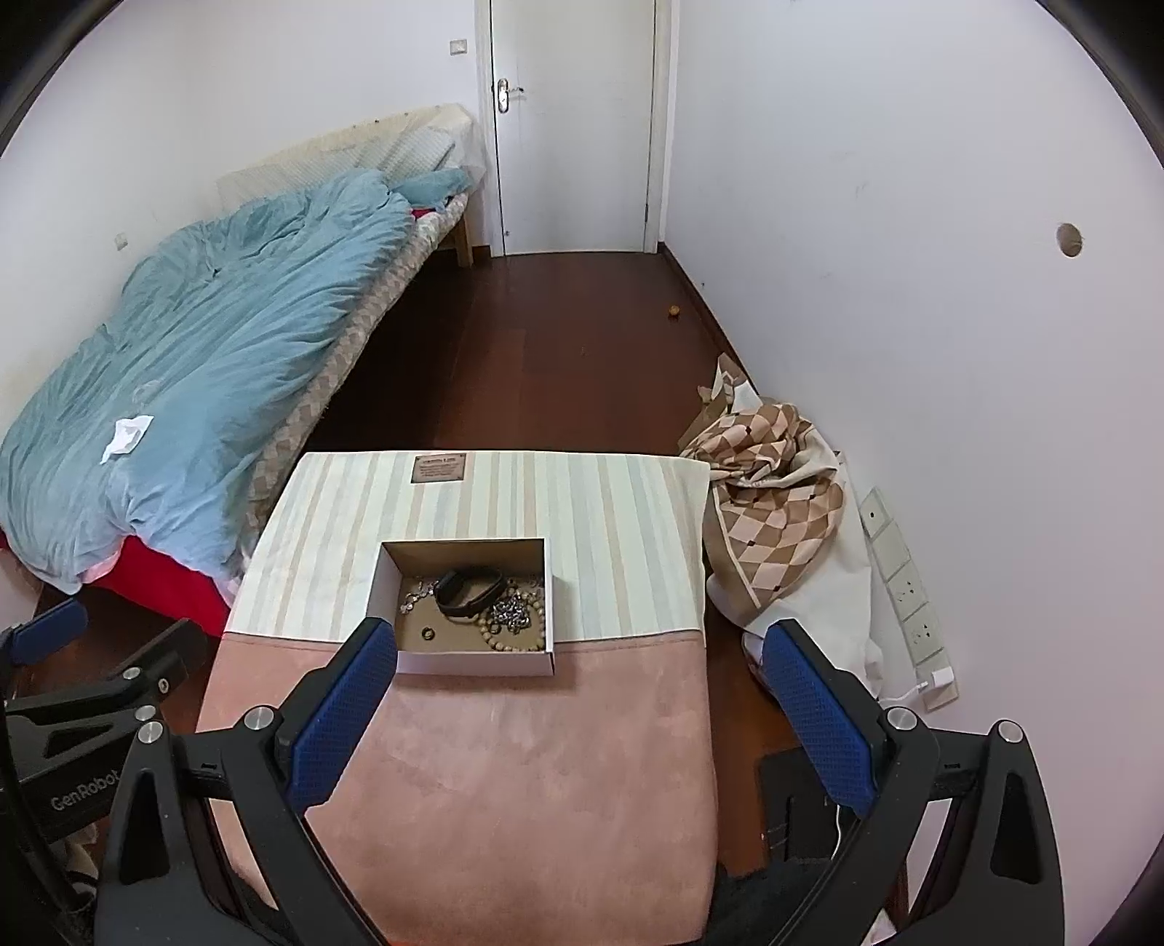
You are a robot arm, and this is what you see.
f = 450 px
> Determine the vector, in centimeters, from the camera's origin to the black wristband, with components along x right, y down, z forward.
(-13.5, 9.7, 45.4)
